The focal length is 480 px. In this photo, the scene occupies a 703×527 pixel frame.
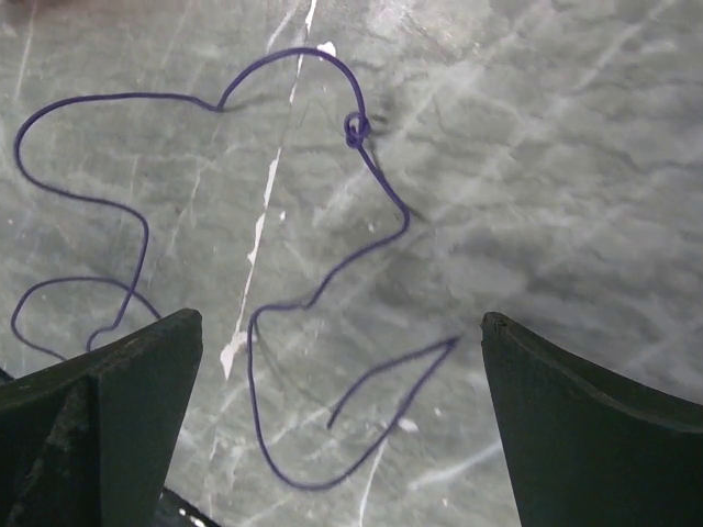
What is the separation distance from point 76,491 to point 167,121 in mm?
147

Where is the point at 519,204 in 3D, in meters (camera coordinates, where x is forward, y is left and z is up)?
(0.146, -0.052, 0.018)

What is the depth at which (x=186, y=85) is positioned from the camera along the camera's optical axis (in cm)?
18.3

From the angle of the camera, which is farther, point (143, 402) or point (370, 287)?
point (370, 287)

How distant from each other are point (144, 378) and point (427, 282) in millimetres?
96

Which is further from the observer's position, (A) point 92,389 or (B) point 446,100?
(B) point 446,100

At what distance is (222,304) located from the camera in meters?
0.213

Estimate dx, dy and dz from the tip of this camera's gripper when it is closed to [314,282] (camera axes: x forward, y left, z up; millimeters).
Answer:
(39, 11, 10)

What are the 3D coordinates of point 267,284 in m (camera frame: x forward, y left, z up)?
(0.198, 0.035, -0.009)

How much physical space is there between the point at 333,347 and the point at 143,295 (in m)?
0.103

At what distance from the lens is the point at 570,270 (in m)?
0.147

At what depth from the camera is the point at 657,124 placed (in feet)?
0.411

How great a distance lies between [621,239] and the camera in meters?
0.138

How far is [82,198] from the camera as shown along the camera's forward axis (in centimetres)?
22.6

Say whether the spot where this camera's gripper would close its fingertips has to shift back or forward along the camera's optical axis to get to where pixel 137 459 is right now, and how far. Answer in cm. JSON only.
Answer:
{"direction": "back", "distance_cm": 4.2}

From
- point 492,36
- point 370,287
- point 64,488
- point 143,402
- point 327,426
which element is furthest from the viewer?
point 327,426

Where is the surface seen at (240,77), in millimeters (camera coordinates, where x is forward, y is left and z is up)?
(172, 40, 67)

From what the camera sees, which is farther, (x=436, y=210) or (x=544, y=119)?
(x=436, y=210)

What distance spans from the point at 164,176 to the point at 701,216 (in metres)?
0.192

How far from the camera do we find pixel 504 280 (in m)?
0.156

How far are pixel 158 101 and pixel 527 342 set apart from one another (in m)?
0.165

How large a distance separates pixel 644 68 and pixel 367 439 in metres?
0.166

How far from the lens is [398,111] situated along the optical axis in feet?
0.501

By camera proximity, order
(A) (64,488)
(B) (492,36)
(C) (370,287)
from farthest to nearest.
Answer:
1. (C) (370,287)
2. (B) (492,36)
3. (A) (64,488)

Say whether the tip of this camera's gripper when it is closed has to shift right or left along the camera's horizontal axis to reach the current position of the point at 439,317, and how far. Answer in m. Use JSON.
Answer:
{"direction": "right", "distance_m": 0.035}

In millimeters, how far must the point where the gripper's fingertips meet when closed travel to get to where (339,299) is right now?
37

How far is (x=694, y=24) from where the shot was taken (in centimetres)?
11.5
